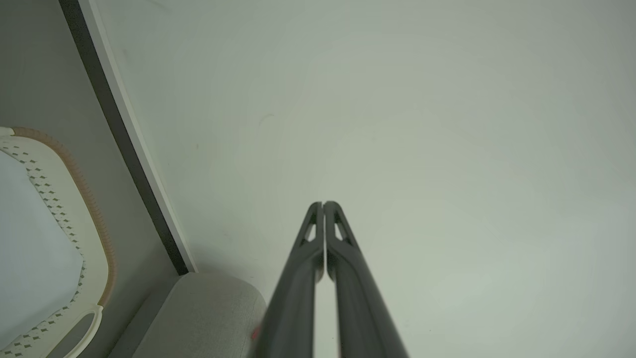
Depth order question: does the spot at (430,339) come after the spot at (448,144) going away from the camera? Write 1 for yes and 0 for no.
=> 1
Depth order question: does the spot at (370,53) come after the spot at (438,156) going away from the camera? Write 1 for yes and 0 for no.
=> 0
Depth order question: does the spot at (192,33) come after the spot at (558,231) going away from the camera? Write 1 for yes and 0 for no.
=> 0
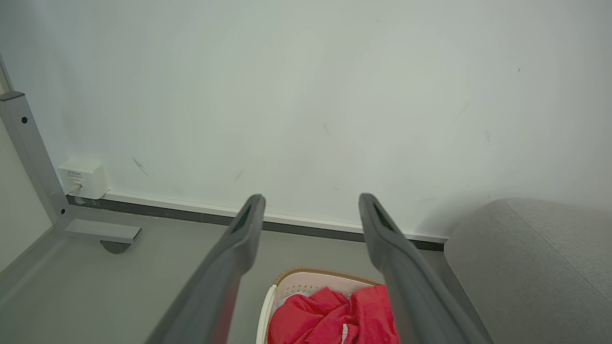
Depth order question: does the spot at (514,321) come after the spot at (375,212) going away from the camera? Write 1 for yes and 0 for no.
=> 1
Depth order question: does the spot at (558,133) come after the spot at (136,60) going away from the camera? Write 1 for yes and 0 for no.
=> 1
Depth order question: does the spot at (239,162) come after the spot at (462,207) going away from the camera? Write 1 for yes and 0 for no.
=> 0
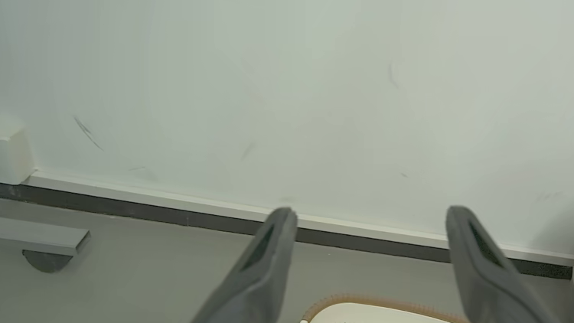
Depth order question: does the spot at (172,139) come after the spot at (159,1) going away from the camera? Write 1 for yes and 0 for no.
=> 1
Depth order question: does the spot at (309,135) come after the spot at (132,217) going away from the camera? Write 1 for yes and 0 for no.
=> 0
